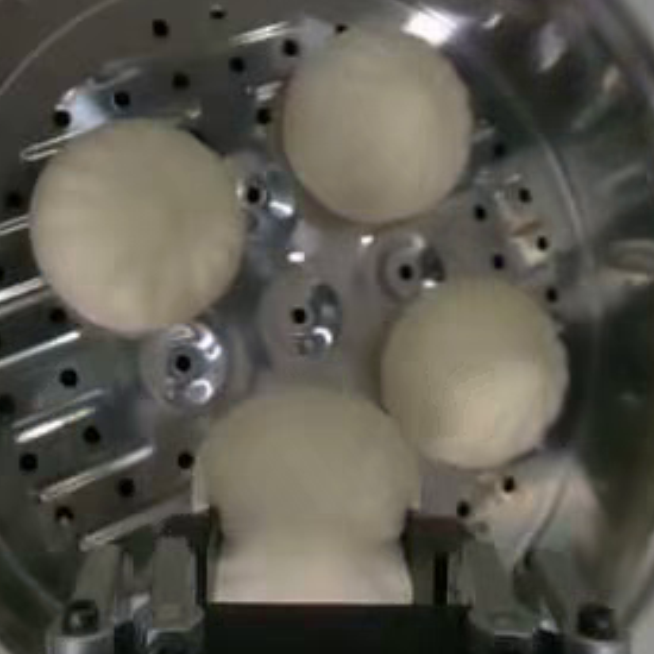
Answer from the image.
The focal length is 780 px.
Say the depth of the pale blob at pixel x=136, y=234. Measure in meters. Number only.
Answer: 0.253
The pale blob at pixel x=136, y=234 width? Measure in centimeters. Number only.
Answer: 7.0
